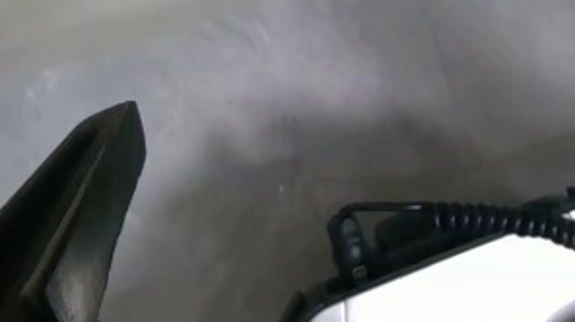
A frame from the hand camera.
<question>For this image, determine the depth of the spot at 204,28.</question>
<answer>Around 64.0 centimetres.</answer>
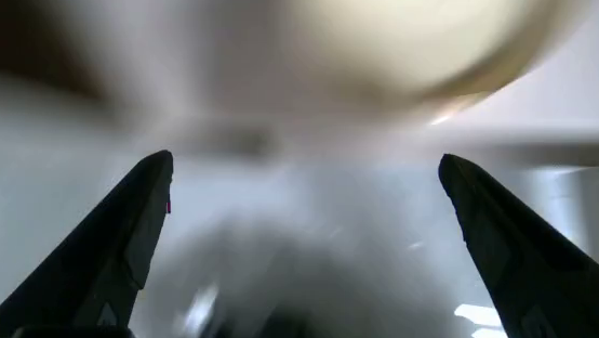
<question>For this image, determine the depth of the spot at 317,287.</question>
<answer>Around 64.4 centimetres.</answer>
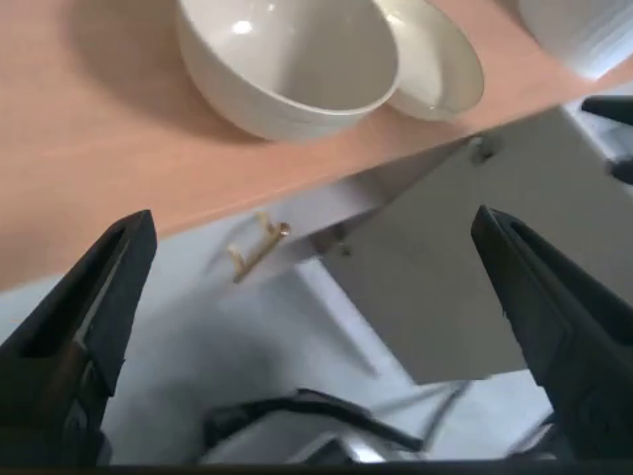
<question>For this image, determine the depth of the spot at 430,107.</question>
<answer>Around 35.1 centimetres.</answer>
